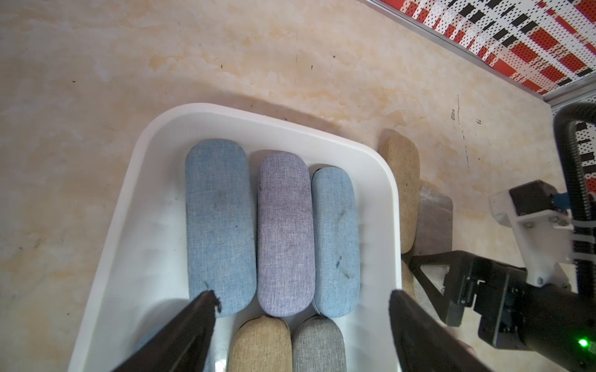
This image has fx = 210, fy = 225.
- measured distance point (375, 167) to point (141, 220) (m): 0.228
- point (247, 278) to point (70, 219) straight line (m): 0.169
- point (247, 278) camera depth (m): 0.198
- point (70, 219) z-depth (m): 0.191
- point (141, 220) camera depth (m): 0.166
